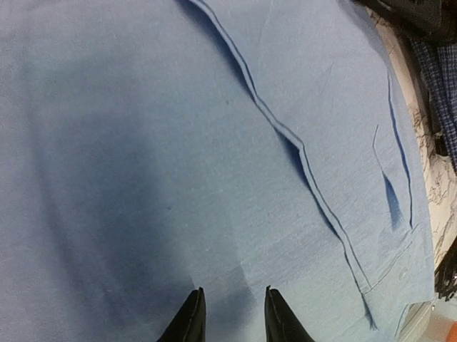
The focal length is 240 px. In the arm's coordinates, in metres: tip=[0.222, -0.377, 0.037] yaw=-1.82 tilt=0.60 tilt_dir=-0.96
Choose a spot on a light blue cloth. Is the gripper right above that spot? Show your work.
Light blue cloth: at (186, 142)
Where the gripper would land: (220, 285)
Error right in the image ≈ -0.014 m
Error up in the image ≈ 0.069 m
Image right, in the arm's axes = (cos(yaw), sin(yaw)) = (cos(-1.82), sin(-1.82)) = (-0.247, -0.969)
Image up, in the arm's axes = (-sin(yaw), cos(yaw)) = (0.969, -0.247)
Move = error right × image right + error up × image up = -0.014 × (-0.247, -0.969) + 0.069 × (0.969, -0.247) = (0.070, -0.003) m
Goal = tip + move = (0.222, -0.377) + (0.070, -0.003) = (0.292, -0.380) m
Distance to move = √(0.070² + (-0.003)²) = 0.070 m
Lined up (within 0.02 m)? 0.070 ≥ 0.02, so no
